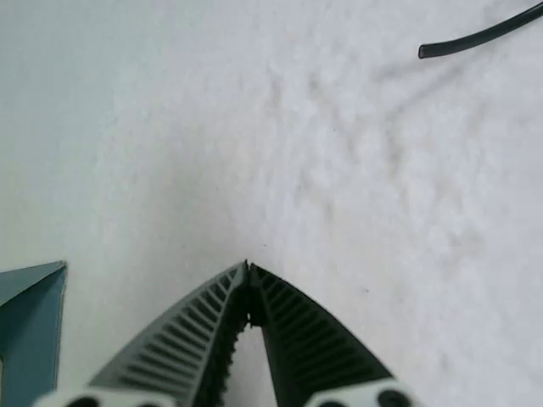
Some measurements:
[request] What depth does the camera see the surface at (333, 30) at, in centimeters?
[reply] 19.7 cm, roughly.
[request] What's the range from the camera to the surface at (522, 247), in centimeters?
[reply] 14.1 cm from the camera.
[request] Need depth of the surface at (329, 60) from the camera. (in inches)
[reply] 7.6 in.
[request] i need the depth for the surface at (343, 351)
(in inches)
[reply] The depth is 3.5 in.
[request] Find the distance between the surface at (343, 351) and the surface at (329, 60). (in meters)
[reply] It's about 0.149 m.
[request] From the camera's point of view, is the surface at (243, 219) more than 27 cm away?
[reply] No
